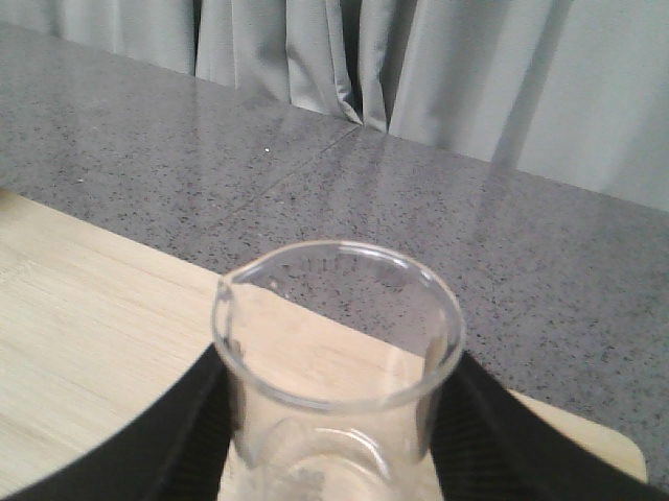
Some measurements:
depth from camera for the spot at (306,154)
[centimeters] 42.5 cm
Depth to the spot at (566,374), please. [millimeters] 236 mm
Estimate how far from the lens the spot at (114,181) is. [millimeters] 328 mm
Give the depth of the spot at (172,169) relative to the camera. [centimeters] 35.8 cm
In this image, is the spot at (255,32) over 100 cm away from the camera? no
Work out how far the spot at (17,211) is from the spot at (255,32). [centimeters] 34.6 cm
